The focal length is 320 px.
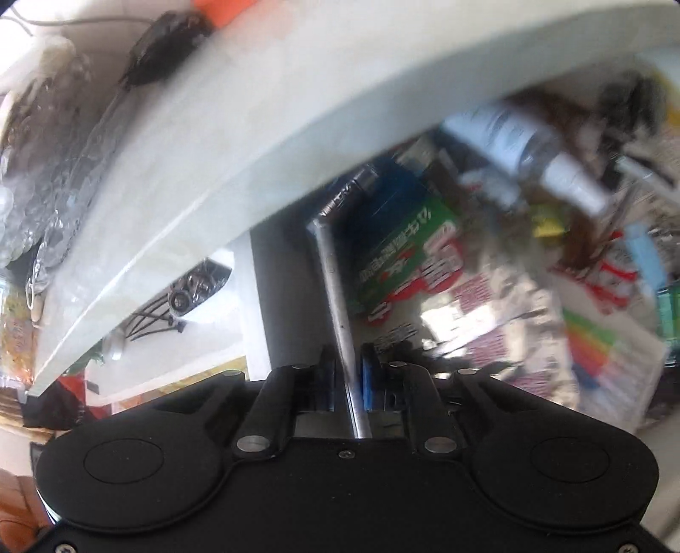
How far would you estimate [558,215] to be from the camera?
16.9 cm

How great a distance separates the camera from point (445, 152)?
202mm

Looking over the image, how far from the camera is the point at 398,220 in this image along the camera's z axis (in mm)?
197

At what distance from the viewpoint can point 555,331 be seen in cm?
14.1

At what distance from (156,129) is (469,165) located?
234 mm

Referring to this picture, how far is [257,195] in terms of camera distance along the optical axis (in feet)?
0.435

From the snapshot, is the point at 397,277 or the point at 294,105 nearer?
the point at 294,105

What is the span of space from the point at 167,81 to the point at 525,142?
317 millimetres

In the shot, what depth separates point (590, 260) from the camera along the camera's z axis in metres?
0.151

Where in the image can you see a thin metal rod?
[334,289]

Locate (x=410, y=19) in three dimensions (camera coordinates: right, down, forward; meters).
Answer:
(0.030, -0.118, 0.107)

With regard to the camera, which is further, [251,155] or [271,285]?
[271,285]

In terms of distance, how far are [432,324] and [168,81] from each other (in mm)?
320

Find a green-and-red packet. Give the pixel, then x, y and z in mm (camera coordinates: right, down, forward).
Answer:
[404, 255], at (35, -13, 189)

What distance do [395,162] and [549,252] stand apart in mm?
121

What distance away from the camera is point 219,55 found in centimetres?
18.7

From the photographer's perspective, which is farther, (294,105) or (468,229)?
(468,229)

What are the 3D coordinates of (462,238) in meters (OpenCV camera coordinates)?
(0.067, -0.022, 0.174)

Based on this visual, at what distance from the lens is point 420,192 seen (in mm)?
194
